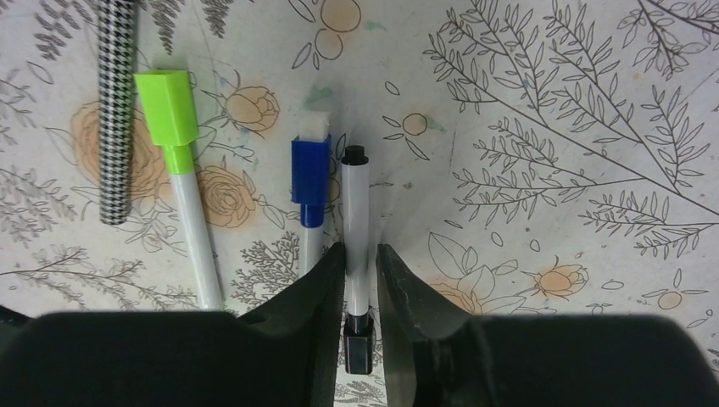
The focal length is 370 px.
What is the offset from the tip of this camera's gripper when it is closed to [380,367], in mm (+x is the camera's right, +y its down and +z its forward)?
(9, 61, 32)

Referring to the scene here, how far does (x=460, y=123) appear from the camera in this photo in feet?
0.418

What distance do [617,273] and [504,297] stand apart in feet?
0.150

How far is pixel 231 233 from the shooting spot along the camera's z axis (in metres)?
0.153

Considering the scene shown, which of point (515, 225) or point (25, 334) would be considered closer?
point (25, 334)

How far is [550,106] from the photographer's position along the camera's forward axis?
0.403 ft

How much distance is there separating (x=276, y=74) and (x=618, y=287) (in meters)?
0.159

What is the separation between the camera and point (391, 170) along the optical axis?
0.136 metres

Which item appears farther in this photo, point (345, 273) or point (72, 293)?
point (72, 293)

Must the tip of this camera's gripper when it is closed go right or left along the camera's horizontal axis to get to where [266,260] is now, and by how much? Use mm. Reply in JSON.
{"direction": "left", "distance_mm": 41}

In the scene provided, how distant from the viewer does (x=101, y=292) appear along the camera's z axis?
17.3 centimetres

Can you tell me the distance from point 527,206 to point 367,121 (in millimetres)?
69

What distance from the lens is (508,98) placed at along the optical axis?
4.83 inches

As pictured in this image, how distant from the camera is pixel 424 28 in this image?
11.5 centimetres

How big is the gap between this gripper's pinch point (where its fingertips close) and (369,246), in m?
0.005

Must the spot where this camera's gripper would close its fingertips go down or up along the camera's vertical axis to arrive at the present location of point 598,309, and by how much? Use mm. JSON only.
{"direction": "down", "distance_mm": 26}

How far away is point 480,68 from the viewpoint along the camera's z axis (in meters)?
0.119

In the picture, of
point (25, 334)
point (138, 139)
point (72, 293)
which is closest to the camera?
point (25, 334)

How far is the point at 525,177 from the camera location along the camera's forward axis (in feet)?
0.439

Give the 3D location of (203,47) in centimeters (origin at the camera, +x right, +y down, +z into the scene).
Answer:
(-5.4, -5.4, 12.3)

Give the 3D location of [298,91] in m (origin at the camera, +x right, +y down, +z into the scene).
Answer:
(-0.022, -0.040, 0.127)

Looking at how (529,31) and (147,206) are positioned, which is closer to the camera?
(529,31)

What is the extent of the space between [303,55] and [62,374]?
0.366ft

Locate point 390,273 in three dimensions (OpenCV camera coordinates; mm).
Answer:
(8, 20, 109)

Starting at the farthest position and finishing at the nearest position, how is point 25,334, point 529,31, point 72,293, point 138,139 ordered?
1. point 72,293
2. point 138,139
3. point 529,31
4. point 25,334

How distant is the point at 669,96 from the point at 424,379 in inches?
5.05

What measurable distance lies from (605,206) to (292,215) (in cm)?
12.0
